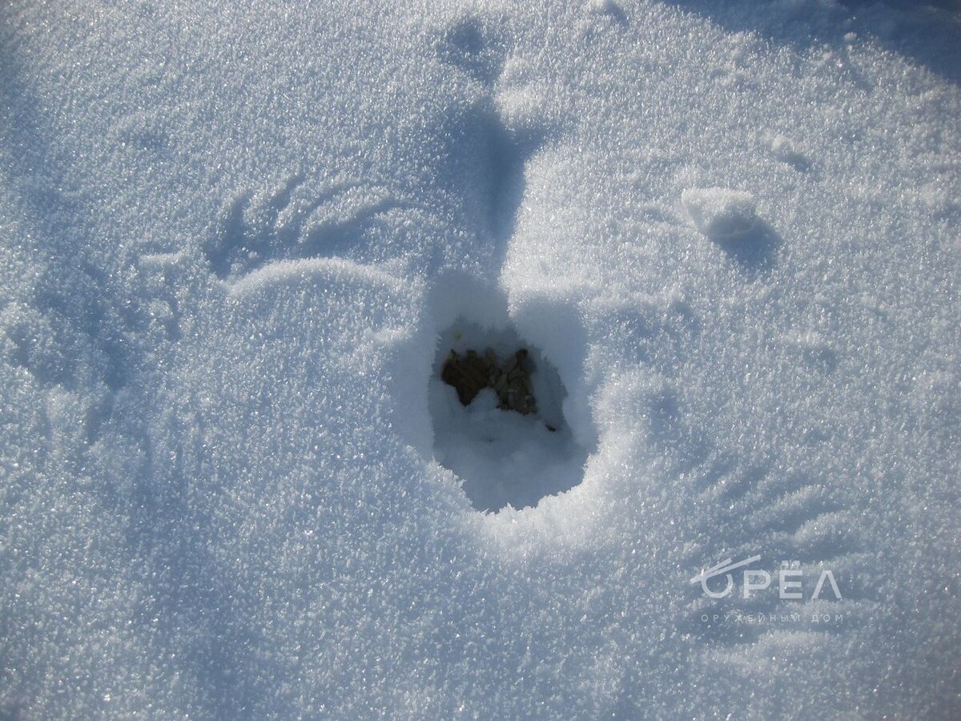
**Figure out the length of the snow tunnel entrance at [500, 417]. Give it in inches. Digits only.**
6.9

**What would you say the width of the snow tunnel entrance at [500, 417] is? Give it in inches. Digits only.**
4.9

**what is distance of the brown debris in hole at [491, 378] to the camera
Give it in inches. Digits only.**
29.8

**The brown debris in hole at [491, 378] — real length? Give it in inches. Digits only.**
3.2

